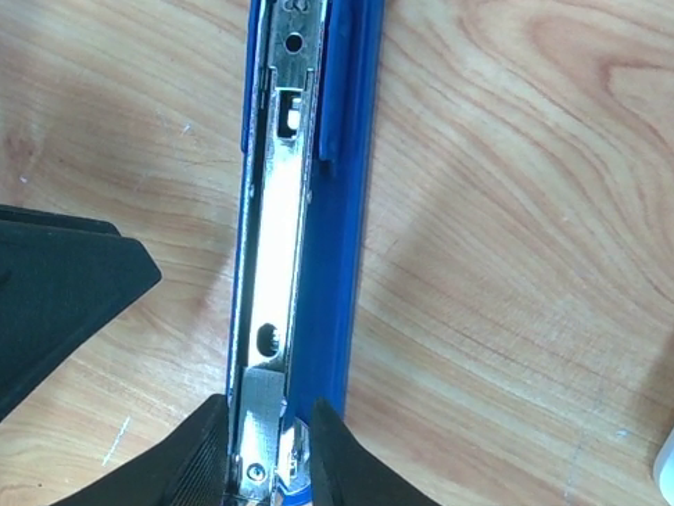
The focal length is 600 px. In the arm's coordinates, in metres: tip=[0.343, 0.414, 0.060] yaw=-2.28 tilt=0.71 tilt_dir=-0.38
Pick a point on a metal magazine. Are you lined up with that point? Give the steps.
Metal magazine: at (271, 305)
Spot straight below the gripper: (267, 407)
Error right in the picture ≈ 0.001 m
Error up in the picture ≈ 0.025 m
Picture right, in the arm's axes = (cos(yaw), sin(yaw)) = (cos(-2.28), sin(-2.28)) = (-0.651, -0.759)
Picture up, in the arm's axes = (-sin(yaw), cos(yaw)) = (0.759, -0.651)
Move = error right * picture right + error up * picture up = 0.001 * (-0.651, -0.759) + 0.025 * (0.759, -0.651) = (0.018, -0.017) m
Goal = tip + move = (0.343, 0.414) + (0.018, -0.017) = (0.361, 0.397) m
Length of the move = sqrt(0.018^2 + (-0.017)^2) = 0.025 m
Lined up (within 0.02 m)? 0.025 >= 0.02, so no
